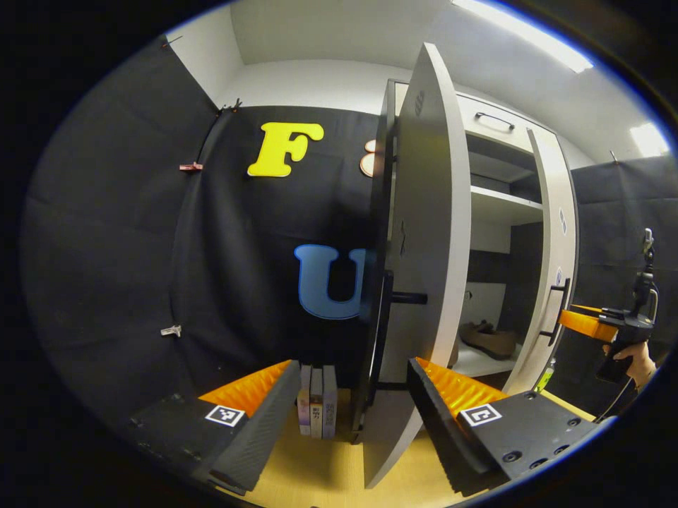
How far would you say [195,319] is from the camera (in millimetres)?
810

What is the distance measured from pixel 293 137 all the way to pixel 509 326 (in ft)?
4.07

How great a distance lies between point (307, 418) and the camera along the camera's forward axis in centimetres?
55.8

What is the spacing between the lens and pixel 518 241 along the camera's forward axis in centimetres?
61.1

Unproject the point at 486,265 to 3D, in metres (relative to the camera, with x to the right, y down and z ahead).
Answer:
(0.511, 0.044, 0.666)

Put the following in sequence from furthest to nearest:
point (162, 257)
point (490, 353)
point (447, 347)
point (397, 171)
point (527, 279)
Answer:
point (162, 257)
point (527, 279)
point (490, 353)
point (397, 171)
point (447, 347)

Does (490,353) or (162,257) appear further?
(162,257)

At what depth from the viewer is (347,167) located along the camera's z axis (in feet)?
2.99

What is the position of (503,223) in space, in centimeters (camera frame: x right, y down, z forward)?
(57.0, -12.7, 63.1)

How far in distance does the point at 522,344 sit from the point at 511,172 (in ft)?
2.14

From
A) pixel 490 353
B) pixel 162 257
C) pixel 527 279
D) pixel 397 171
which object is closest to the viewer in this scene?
pixel 397 171

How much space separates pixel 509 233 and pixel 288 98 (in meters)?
1.23

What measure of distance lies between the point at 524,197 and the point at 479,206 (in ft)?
0.96

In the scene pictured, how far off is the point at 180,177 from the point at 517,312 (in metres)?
1.41

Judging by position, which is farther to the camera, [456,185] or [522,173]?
[522,173]

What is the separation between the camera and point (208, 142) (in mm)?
796

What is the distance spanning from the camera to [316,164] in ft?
2.93

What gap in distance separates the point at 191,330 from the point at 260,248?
54.8 cm

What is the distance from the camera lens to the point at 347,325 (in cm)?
92.6

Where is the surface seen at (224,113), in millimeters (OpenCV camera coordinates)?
(-586, -800, 814)

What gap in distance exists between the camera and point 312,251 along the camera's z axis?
0.90 meters

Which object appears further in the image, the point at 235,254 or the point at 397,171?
the point at 235,254

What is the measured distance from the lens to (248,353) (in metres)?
0.87
